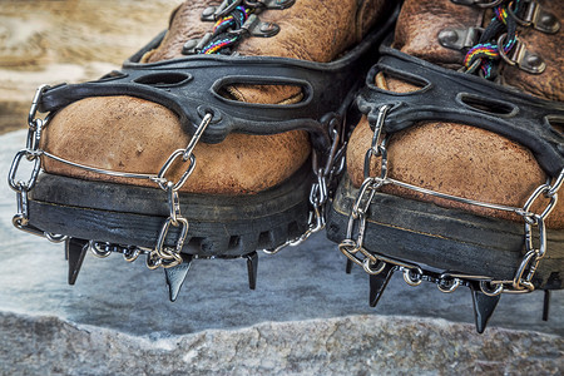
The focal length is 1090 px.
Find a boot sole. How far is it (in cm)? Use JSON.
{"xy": [154, 211], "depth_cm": 42.5}
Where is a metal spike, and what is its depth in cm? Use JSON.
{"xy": [483, 307], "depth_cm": 43.1}
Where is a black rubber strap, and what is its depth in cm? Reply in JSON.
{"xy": [232, 70], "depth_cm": 46.1}
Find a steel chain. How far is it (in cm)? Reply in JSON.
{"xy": [34, 173], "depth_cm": 43.8}
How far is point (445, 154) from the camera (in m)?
0.42
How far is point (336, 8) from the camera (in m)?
0.50
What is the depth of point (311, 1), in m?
0.50
